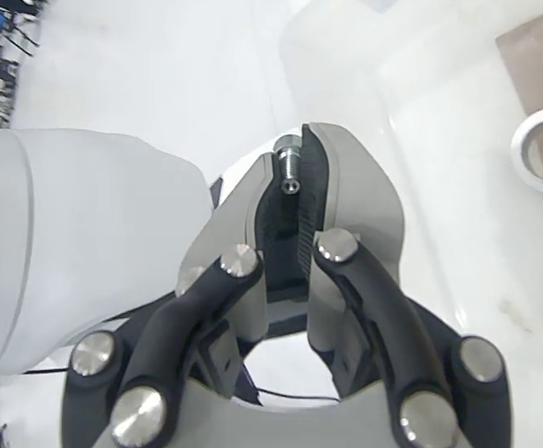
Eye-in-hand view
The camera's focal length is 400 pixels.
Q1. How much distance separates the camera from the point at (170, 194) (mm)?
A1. 398 mm

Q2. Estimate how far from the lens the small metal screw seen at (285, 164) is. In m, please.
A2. 0.122 m

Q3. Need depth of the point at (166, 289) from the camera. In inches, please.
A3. 15.1 in

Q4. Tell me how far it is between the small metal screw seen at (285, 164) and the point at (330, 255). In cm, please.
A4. 4.2 cm

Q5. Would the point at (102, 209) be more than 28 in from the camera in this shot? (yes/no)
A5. no

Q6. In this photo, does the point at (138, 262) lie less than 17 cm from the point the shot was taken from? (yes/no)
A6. no

